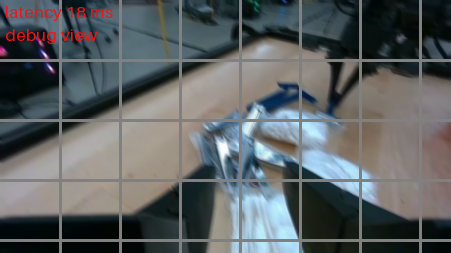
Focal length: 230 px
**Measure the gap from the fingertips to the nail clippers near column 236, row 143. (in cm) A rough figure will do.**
~16 cm

